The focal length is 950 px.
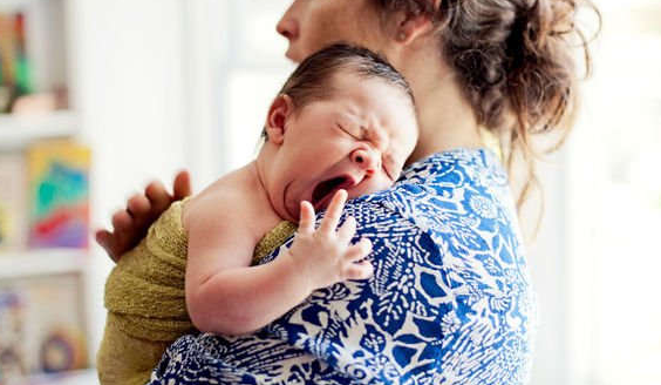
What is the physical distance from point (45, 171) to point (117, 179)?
0.96 ft

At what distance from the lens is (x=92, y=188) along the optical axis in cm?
319

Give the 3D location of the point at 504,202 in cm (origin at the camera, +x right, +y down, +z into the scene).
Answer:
(23, 1, 124)

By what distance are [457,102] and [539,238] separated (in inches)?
51.6

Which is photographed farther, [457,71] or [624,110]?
[624,110]

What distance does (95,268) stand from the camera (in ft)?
10.5

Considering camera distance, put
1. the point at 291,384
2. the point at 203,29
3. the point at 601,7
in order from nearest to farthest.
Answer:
the point at 291,384, the point at 601,7, the point at 203,29

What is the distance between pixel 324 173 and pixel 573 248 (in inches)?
64.5

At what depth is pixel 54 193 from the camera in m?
3.16

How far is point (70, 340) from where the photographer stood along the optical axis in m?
3.26

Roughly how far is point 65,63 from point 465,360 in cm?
244

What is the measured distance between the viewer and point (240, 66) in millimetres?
3544

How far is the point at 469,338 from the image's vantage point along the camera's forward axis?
107cm

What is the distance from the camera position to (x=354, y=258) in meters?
0.99

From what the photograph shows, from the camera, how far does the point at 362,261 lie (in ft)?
3.37

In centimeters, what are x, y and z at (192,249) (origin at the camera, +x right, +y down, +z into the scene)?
(-16, 6, 109)

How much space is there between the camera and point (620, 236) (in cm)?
261

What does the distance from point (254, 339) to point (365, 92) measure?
0.34 m

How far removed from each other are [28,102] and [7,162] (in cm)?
21

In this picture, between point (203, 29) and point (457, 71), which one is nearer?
point (457, 71)

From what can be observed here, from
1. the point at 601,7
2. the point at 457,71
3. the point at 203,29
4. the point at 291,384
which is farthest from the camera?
the point at 203,29

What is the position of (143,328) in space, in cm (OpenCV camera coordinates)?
(-23, 17, 119)
